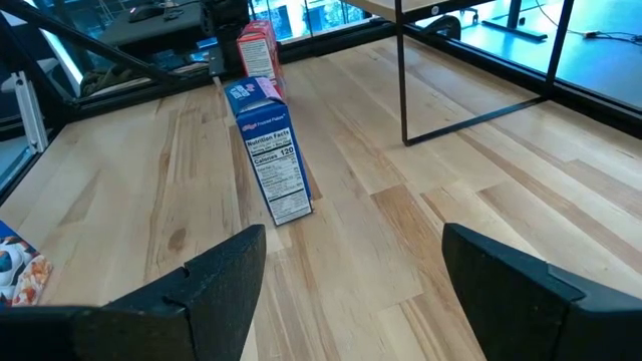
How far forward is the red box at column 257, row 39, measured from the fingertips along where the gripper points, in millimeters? 376 millimeters.
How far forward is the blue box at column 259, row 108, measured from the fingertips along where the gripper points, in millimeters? 155 millimeters.
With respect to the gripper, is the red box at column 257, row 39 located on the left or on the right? Left.
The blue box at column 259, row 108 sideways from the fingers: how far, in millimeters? 63 millimeters left.
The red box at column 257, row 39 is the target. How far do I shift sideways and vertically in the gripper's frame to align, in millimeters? 106 millimeters left, then 79 millimeters up.
